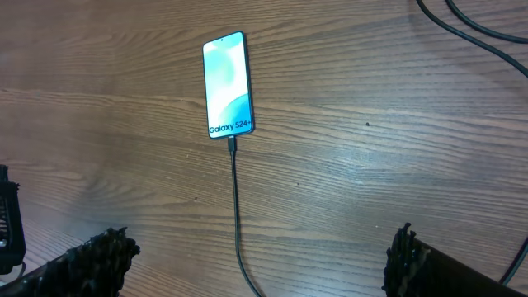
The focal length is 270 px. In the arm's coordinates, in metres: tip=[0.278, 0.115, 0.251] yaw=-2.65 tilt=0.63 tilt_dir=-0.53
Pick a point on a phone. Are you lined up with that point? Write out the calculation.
Phone: at (226, 67)
Spot straight below the gripper: (336, 194)
Gap right in the image ≈ -0.158 m
Gap up in the image ≈ 0.188 m
Image right, in the arm's axes = (cos(yaw), sin(yaw)) = (cos(-2.65), sin(-2.65)) = (-0.882, -0.472)
Image up, in the arm's axes = (-sin(yaw), cos(yaw)) = (0.472, -0.882)
Move = gap right × image right + gap up × image up = -0.158 × (-0.882, -0.472) + 0.188 × (0.472, -0.882) = (0.228, -0.091) m
Target = tip + move = (0.278, 0.115) + (0.228, -0.091) = (0.506, 0.024) m
Length of the move = √(0.228² + (-0.091)²) = 0.245 m
Lined up (within 0.02 m)? 0.245 ≥ 0.02, so no
